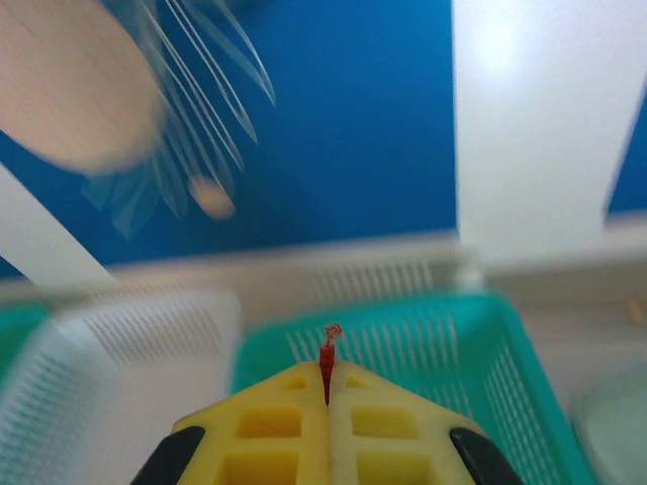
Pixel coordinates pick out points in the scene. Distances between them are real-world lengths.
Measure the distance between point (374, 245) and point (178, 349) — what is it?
29.0 cm

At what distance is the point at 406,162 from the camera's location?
1.095ft

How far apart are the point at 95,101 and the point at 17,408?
13.55 inches

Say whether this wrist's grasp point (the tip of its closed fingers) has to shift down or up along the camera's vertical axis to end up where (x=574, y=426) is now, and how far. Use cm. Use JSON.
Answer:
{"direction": "down", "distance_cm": 10.4}

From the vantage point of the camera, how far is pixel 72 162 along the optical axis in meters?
0.37

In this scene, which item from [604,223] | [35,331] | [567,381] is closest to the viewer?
[604,223]

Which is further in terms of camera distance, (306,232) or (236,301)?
(236,301)

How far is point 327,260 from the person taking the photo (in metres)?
0.44

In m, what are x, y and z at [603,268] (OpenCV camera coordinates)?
(0.287, 0.026, 0.401)

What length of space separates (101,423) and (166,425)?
0.09 m

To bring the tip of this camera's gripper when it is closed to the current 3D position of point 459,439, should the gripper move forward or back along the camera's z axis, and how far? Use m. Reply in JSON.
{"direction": "back", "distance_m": 0.033}

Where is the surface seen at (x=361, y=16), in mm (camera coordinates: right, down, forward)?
(26, -147, 256)

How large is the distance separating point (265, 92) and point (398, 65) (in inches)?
3.95

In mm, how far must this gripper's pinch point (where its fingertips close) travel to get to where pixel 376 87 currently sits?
248

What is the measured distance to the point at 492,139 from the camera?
0.31m

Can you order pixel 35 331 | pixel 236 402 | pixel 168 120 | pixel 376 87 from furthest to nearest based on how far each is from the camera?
pixel 35 331, pixel 168 120, pixel 376 87, pixel 236 402

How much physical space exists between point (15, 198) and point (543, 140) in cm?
50.5

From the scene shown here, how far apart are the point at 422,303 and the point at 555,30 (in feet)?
0.78

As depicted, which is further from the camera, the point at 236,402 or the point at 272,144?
the point at 272,144

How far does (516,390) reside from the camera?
1.078 ft

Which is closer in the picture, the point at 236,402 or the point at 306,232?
the point at 236,402

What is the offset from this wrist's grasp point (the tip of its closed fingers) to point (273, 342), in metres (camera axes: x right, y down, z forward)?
(-0.050, 0.066, 0.306)

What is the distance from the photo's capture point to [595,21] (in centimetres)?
24.5

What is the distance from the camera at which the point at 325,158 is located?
33.9 cm

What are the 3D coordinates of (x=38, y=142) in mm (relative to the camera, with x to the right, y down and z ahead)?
(-256, -90, 357)

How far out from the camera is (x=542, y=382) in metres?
0.30

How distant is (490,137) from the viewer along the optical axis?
310mm
